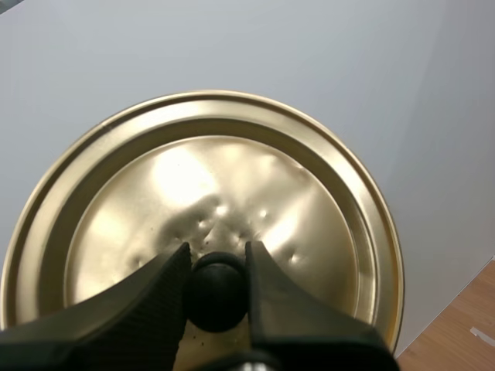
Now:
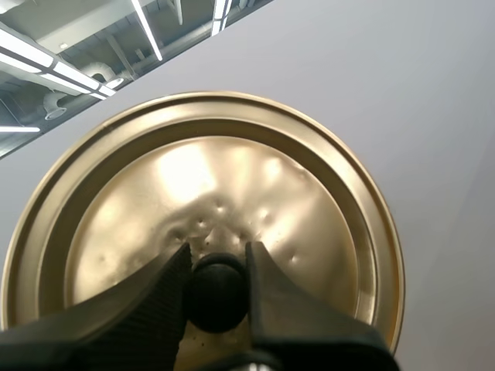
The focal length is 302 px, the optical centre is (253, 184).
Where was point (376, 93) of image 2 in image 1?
[300, 32]
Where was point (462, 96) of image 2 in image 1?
[390, 33]
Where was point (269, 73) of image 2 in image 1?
[172, 12]
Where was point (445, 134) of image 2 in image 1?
[376, 77]
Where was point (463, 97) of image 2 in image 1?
[391, 35]
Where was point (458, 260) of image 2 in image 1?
[399, 206]
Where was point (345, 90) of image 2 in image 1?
[266, 31]
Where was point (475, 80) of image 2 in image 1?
[401, 16]
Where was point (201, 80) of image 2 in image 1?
[83, 24]
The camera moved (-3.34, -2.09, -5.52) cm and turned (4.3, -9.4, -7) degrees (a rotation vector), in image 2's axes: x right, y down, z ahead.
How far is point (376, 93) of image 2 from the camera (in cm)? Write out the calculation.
Same point in image 1: (300, 32)
Lens distortion: small
Without the rotation = (300, 32) rotated by (-4.3, 9.4, 7) degrees = (367, 63)
Parallax in y = 63 - 93 = -30 px
Pixels from centre = 63 - 184 = -121 px
Depth = (focal length * move down - pixels from centre * move ahead) / parallax = (302 * (-2.09) - (-121) * (-5.52)) / (-30) = (-631.18 - 667.92) / (-30) = -1299.1 / (-30) = 43.3 cm
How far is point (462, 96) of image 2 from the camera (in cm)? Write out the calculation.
Same point in image 1: (390, 33)
Lens distortion: small
Without the rotation = (390, 33) rotated by (-4.3, 9.4, 7) degrees = (467, 69)
Parallax in y = 69 - 96 = -27 px
Pixels from centre = 69 - 184 = -115 px
Depth = (focal length * move down - pixels from centre * move ahead) / parallax = (302 * (-2.09) - (-115) * (-5.52)) / (-27) = (-631.18 - 634.8) / (-27) = -1265.98 / (-27) = 46.9 cm
